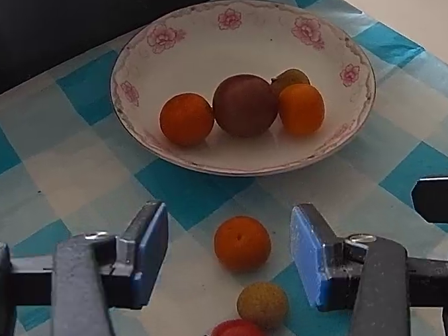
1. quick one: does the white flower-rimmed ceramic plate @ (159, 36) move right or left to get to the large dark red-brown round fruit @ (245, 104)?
Right
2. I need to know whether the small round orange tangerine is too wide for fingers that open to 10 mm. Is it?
Yes
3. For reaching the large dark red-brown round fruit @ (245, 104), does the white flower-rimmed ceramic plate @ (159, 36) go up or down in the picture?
Down
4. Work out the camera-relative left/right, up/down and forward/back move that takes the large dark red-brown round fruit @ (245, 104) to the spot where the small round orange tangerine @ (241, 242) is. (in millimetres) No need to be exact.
3 mm left, then 73 mm down, then 50 mm back
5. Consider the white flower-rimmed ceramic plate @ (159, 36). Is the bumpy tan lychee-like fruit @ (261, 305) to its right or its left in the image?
Right
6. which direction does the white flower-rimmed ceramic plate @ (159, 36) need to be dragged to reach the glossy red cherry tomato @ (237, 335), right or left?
Right
